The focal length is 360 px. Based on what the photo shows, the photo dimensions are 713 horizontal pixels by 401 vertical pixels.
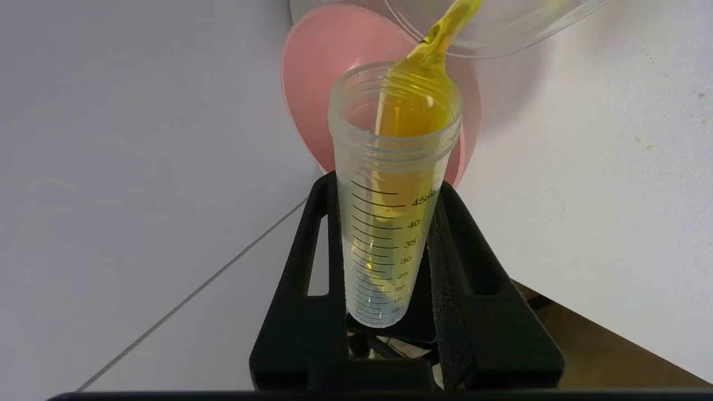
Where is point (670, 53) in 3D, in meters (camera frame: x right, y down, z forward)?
(0.157, -0.071, 0.176)

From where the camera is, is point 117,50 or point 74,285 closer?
point 117,50

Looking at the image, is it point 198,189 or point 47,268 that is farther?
point 198,189

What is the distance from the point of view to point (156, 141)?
0.895ft

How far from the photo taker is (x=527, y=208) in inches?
11.30

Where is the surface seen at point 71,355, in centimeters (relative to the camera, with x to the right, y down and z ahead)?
(-22.5, 12.6, 28.5)

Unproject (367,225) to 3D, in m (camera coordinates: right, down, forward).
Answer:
(0.004, 0.008, 0.111)

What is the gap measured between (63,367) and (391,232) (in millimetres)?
322

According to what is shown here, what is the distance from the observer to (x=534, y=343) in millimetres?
67

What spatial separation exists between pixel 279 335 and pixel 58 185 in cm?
24.3

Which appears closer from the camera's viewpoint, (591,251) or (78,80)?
(78,80)

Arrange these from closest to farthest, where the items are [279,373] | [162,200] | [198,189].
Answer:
[279,373] → [162,200] → [198,189]

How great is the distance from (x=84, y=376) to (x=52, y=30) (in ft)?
0.889

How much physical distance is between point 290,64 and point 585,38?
0.598 ft

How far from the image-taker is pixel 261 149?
1.186 feet

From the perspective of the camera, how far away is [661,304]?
259 mm

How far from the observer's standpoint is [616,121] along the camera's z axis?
20.8 cm

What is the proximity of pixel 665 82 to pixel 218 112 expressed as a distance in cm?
30.2

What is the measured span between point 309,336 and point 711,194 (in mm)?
247

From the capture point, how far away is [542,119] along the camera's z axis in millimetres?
237

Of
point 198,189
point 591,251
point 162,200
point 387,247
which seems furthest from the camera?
point 198,189

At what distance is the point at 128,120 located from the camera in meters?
0.251

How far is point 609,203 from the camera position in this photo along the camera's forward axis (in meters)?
0.240
